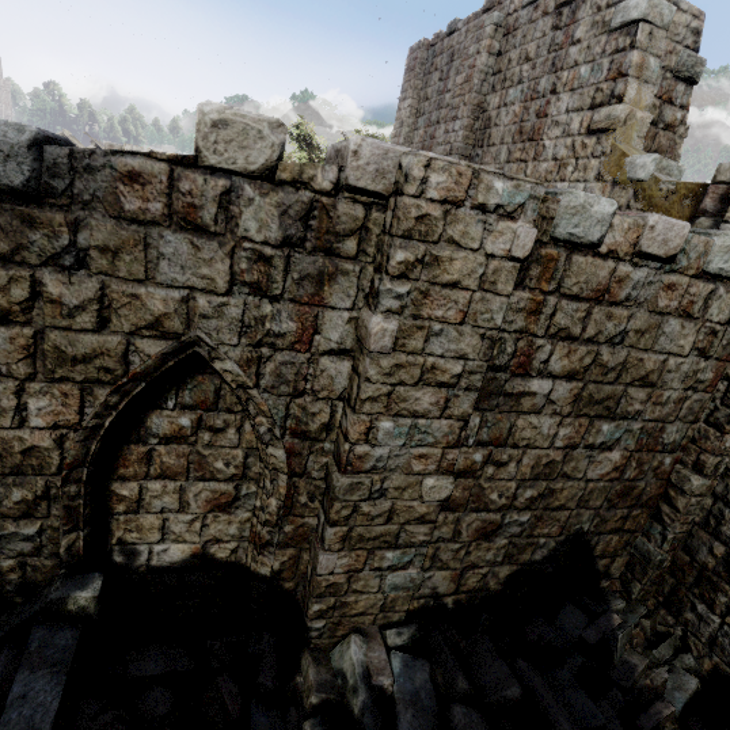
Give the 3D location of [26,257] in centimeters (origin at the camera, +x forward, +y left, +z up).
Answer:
(312, 257, 82)

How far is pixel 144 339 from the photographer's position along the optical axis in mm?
3621

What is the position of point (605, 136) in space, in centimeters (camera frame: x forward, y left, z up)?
(870, -469, 448)

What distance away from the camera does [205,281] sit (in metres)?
3.60

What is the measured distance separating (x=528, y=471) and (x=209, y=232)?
4711 mm

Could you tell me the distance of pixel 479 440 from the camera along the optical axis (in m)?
5.24

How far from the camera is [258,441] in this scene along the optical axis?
456cm

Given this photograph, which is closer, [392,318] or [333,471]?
[392,318]

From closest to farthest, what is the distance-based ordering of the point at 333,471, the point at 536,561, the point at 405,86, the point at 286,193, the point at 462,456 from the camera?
the point at 286,193
the point at 333,471
the point at 462,456
the point at 536,561
the point at 405,86

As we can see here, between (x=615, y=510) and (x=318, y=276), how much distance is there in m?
5.71

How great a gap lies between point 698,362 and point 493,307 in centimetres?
361

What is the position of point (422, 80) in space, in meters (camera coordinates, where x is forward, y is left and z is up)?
(16.51, -2.17, 10.86)

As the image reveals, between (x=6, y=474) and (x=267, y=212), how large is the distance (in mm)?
3261

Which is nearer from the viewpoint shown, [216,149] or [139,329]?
[216,149]

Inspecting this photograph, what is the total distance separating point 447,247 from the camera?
3.79m

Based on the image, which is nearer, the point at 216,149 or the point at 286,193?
the point at 216,149

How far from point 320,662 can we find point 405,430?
296 cm

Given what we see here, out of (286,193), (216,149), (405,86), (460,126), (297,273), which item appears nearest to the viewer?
(216,149)

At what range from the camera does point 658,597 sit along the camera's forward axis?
7106mm

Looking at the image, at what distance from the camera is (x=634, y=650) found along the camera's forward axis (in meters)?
6.49

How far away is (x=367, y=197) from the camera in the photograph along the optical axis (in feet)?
12.3

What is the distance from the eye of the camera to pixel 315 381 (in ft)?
14.0

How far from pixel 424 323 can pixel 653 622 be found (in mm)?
6370
